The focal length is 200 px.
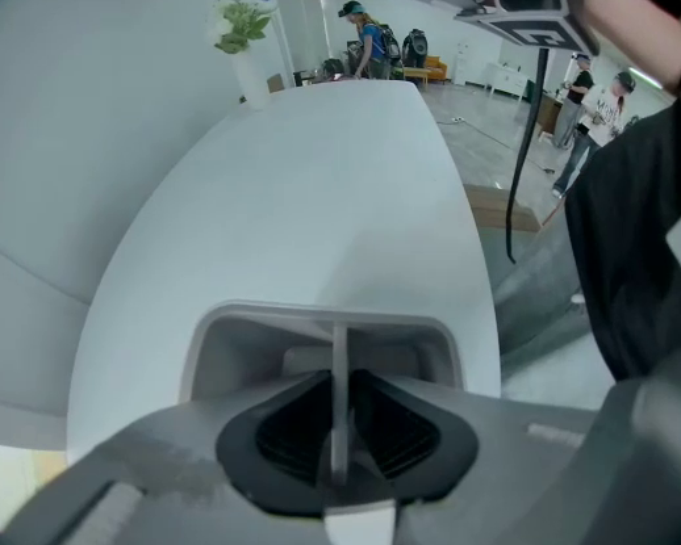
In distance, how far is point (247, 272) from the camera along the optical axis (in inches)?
8.43

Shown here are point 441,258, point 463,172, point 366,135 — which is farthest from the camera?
point 463,172

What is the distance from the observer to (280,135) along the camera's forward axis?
0.360m

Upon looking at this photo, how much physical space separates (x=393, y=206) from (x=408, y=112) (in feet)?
1.056

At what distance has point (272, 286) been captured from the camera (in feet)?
0.666

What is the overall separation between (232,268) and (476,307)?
26.8 centimetres

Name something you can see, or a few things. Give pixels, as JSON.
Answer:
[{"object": "box", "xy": [306, 330]}]

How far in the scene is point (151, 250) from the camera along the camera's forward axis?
26.0 centimetres

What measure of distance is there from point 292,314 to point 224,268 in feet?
0.558

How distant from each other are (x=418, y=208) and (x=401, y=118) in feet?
0.896

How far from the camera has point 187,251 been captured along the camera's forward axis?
0.243 m

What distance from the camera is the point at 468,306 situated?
0.564 feet

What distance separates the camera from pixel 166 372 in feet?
0.560

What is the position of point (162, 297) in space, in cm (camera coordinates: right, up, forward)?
(-24.0, -3.4, 21.4)

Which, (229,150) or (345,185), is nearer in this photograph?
(345,185)

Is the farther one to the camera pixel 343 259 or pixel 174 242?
pixel 174 242

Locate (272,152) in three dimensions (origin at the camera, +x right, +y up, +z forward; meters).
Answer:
(-0.126, 0.224, 0.328)

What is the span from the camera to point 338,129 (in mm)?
344
